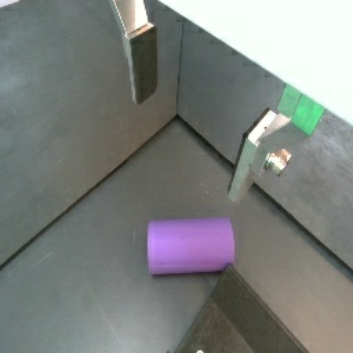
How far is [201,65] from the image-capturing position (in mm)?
382

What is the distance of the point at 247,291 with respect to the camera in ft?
0.775

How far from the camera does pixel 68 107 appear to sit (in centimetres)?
30.8

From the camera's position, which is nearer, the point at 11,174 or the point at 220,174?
the point at 11,174

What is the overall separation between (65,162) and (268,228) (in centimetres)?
30.1

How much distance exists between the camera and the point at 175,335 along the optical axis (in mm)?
247

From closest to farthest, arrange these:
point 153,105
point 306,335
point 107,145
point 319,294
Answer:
point 306,335 < point 319,294 < point 107,145 < point 153,105

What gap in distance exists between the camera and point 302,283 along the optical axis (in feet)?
0.900

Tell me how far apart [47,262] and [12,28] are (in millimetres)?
231

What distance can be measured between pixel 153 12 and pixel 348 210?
14.51 inches

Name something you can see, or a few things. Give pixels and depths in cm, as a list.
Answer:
- peg [190, 247]: 24.7 cm

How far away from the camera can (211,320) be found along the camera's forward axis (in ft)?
0.814

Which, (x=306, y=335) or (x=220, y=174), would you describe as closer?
(x=306, y=335)

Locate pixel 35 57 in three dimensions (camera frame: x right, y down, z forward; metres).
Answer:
(-0.183, -0.121, 0.285)

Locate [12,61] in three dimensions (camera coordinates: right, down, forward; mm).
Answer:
(-204, -112, 273)

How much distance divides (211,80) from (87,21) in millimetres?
207

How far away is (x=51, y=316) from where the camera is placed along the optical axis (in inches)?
10.05

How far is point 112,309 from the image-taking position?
25.9 centimetres
